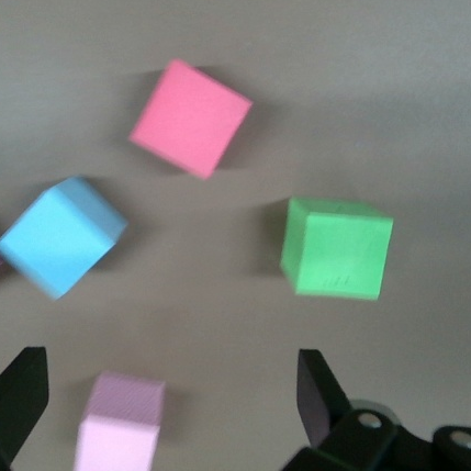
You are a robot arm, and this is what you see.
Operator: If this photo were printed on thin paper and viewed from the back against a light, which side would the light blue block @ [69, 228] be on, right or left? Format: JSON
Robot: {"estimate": "right"}
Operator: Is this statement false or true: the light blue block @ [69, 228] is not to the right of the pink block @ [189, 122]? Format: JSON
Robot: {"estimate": "true"}
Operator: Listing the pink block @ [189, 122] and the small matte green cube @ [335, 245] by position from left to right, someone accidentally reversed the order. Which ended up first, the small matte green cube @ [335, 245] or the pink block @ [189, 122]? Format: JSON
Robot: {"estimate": "the small matte green cube"}
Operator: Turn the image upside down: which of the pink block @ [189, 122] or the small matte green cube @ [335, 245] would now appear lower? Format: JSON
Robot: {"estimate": "the pink block"}
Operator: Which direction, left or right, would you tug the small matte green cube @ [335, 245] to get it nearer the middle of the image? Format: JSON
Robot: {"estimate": "left"}
